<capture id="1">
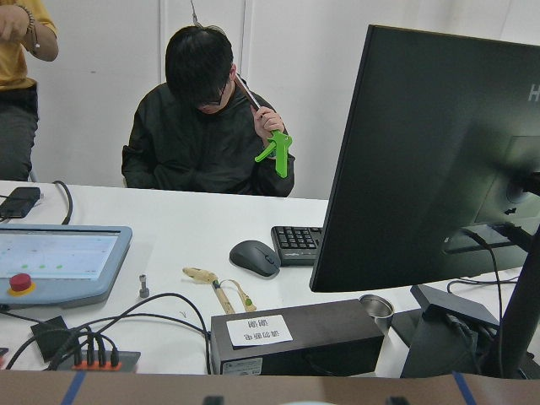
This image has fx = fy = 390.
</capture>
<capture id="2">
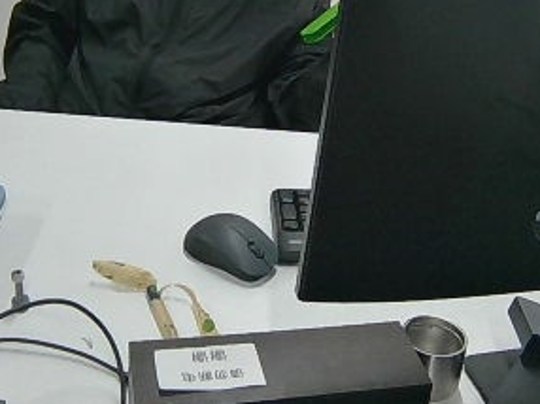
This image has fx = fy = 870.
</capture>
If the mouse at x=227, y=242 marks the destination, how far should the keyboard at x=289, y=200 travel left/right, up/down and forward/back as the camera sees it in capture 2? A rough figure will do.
6 centimetres left, 4 centimetres down, 11 centimetres back.
